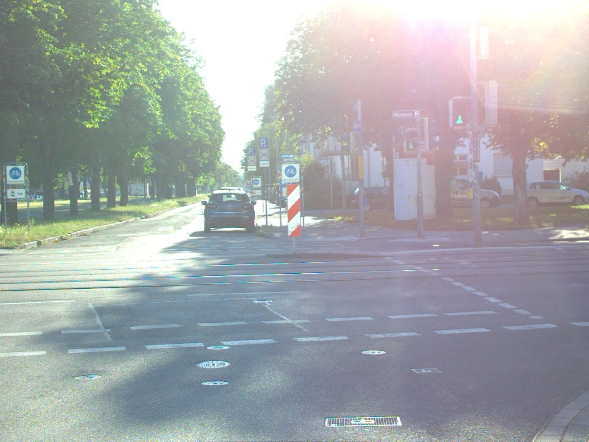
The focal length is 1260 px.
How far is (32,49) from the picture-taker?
3707 centimetres

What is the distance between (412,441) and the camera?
7.61m

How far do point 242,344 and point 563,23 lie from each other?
71.9 feet

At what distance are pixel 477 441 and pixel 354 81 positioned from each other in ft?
126

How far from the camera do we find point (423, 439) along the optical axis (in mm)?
7708

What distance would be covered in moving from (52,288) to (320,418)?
393 inches

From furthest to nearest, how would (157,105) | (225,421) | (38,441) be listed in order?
(157,105) → (225,421) → (38,441)

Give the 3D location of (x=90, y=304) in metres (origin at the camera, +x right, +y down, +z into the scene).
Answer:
(-2.53, 1.03, 15.64)

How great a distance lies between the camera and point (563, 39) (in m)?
32.5

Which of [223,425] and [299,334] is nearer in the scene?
[223,425]

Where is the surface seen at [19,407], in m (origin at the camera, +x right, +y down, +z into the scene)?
(-1.94, 1.30, 8.87)

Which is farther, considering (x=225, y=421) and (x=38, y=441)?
(x=225, y=421)

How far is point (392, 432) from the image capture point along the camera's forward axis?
7.93 metres

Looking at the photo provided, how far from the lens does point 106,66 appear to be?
2132 inches

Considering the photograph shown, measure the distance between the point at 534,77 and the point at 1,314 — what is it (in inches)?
927

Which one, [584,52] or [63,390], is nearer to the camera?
[63,390]

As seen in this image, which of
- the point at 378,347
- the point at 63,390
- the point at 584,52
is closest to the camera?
the point at 63,390

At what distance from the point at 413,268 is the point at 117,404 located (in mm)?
11687

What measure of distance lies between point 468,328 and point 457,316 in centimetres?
110

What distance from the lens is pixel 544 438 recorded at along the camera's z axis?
7.69 meters

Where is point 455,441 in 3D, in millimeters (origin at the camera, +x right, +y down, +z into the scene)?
(977, 1326, 7635)

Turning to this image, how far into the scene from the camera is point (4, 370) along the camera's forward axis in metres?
10.7

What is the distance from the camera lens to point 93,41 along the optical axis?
4491 cm
